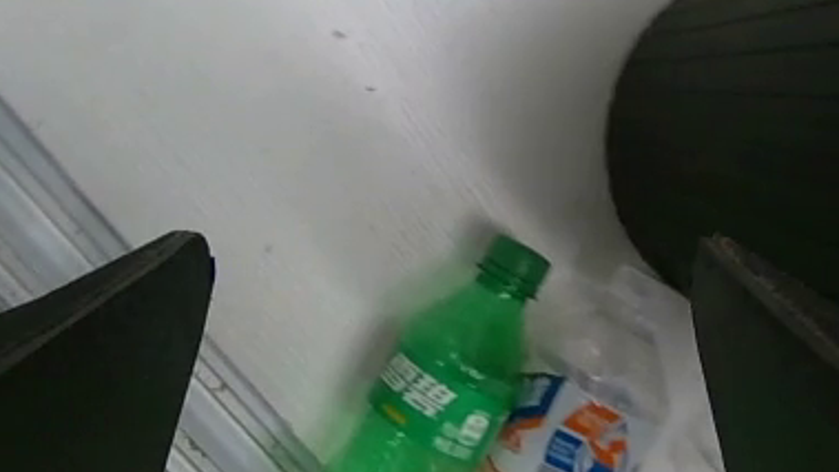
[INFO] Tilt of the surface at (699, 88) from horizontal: 85°
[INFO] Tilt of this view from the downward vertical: 14°
